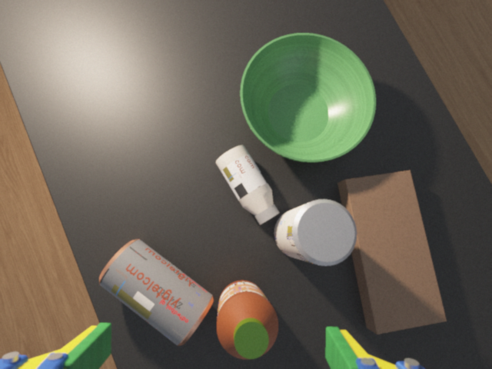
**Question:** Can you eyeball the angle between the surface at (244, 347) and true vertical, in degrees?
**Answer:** About 90°.

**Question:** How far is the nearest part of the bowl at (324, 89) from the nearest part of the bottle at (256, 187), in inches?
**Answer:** About 0.9 in.

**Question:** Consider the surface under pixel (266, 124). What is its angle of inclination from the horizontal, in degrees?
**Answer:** About 43°.

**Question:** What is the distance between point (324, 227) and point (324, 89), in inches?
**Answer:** About 9.5 in.

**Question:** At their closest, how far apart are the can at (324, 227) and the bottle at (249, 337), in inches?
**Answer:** About 2.2 in.

